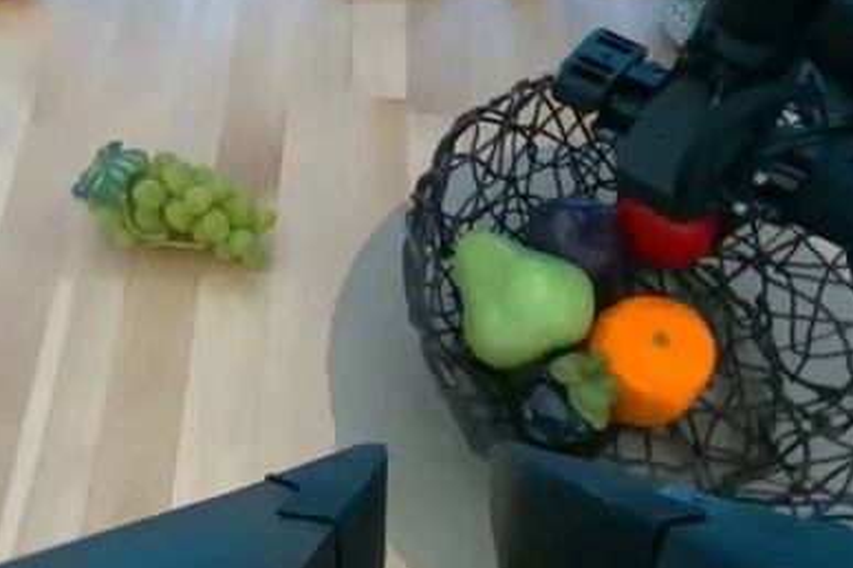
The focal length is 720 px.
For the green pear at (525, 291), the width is 74 mm.
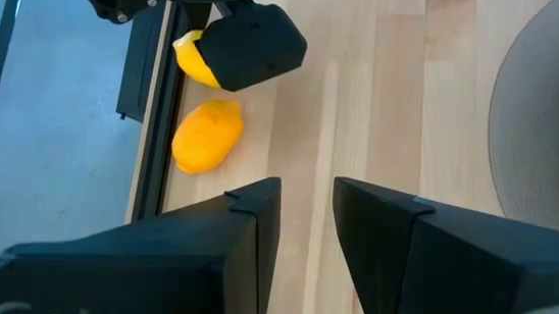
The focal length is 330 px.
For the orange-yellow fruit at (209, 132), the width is 49 mm.
